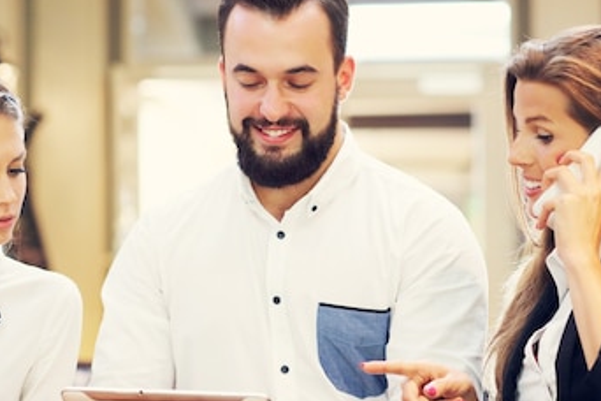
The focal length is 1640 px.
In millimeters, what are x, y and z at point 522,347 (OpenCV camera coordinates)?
(343, 227, 2538)

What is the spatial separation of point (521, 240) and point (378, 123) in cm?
124

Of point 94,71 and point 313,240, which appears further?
point 94,71

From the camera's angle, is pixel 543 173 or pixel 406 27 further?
pixel 406 27

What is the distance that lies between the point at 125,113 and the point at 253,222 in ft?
20.8

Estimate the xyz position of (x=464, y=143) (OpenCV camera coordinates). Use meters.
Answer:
(0.93, -0.32, 9.34)

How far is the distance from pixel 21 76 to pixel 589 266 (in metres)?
7.16

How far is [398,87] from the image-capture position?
9.18 m

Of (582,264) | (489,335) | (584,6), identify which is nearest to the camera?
(582,264)

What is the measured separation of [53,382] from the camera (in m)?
2.89

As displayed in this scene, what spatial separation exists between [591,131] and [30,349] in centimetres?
107

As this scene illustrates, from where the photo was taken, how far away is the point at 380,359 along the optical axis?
286 cm

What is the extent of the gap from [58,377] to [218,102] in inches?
262

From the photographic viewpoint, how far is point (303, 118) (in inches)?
113

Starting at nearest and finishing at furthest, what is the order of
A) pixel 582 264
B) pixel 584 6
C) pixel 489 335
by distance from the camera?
pixel 582 264 < pixel 489 335 < pixel 584 6

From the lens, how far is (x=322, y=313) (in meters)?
2.86

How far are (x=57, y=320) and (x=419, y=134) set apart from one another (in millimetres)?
6518

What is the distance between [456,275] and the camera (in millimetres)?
2854

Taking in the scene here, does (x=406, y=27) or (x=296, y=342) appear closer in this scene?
(x=296, y=342)

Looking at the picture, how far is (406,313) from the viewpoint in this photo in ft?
9.26

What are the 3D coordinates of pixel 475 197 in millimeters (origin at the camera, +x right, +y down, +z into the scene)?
(974, -14, 9189)

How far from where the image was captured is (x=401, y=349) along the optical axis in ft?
9.15

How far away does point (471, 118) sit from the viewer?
9.23m
